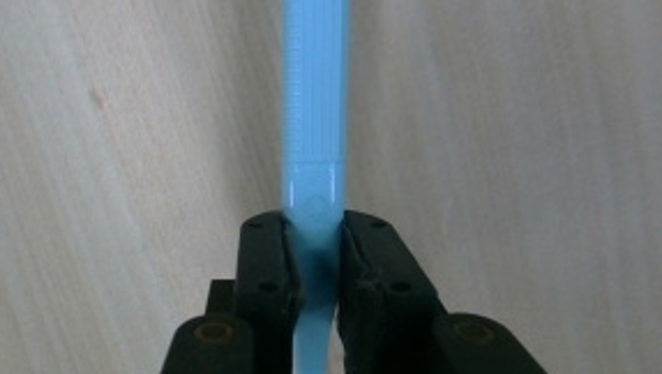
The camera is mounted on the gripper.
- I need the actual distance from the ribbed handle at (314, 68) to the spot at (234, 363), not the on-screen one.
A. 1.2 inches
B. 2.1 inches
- B.
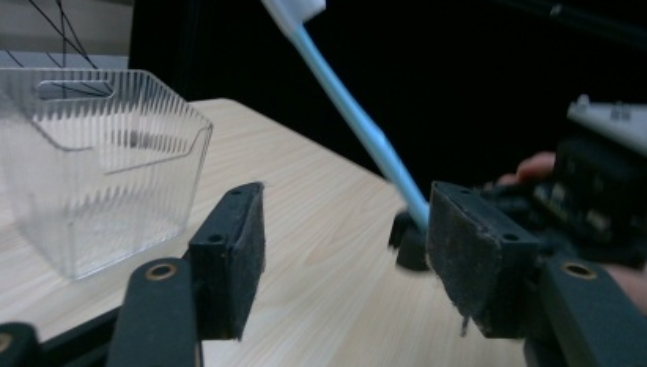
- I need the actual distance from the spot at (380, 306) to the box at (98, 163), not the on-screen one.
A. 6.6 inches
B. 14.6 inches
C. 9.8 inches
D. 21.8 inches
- C.
